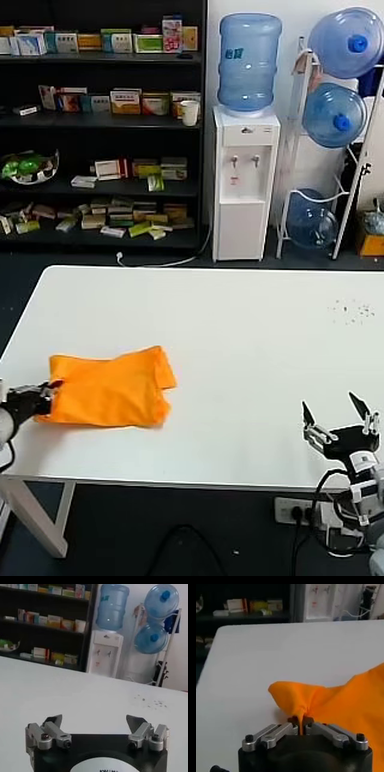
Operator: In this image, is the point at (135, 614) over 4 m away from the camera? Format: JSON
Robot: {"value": false}
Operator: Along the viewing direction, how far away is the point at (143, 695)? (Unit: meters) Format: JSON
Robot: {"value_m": 0.59}
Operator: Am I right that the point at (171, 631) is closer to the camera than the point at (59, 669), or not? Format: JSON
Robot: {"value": false}
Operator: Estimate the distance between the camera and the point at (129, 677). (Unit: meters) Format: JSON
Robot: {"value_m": 2.04}
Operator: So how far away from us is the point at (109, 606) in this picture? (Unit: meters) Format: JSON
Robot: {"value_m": 1.53}
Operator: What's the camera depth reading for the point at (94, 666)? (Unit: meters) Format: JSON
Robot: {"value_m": 1.69}
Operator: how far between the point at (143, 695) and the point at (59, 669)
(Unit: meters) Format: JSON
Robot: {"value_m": 0.36}
